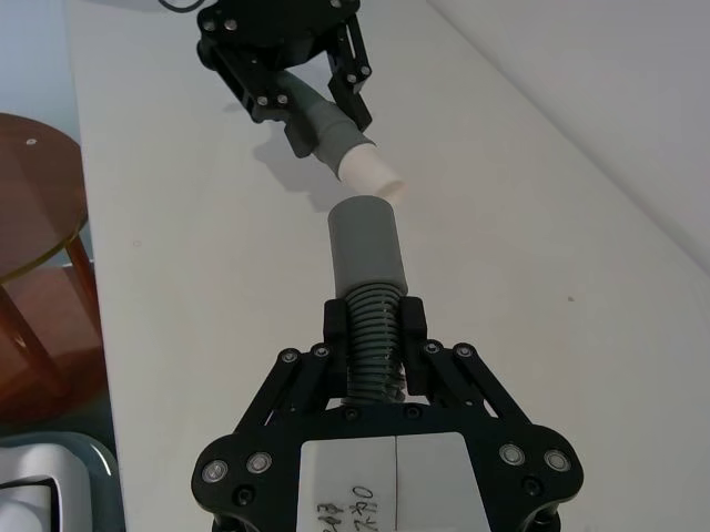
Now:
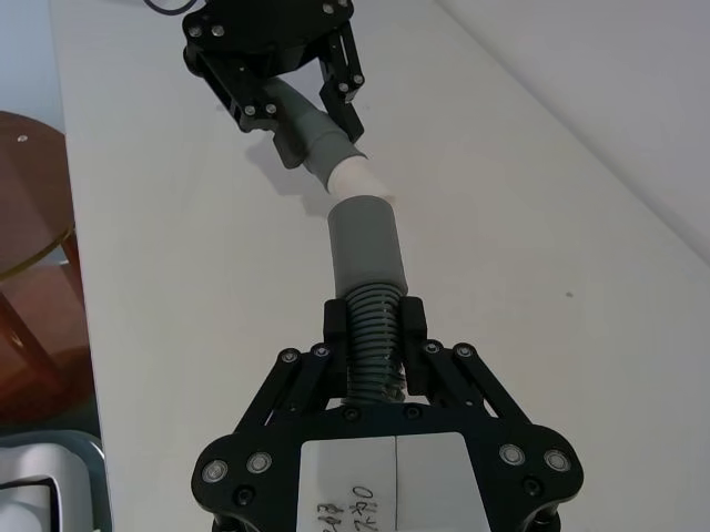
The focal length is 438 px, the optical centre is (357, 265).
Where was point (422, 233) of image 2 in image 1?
[426, 239]
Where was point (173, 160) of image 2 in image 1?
[184, 164]
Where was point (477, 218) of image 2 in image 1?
[480, 225]
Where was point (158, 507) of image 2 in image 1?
[168, 500]
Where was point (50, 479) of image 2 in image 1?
[51, 479]
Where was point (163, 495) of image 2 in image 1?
[173, 489]
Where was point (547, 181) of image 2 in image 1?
[549, 190]
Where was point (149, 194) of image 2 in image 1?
[161, 197]
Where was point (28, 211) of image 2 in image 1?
[35, 213]
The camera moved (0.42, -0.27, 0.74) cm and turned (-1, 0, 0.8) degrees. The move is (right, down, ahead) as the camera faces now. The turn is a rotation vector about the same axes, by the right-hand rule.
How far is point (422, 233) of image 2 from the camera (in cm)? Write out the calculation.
In image 1: (426, 239)
Lens distortion: small
Corrected for the turn = (426, 239) rotated by (1, 0, -0.8) degrees = (426, 230)
Parallax in x = 426 - 422 = 4 px, too small to triangulate
Estimated depth ≈ 32.6 cm
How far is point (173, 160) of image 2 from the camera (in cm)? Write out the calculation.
In image 1: (184, 164)
Lens distortion: small
Corrected for the turn = (184, 164) rotated by (1, 0, -0.8) degrees = (182, 158)
Parallax in x = 182 - 173 = 9 px, too small to triangulate
Estimated depth ≈ 34.6 cm
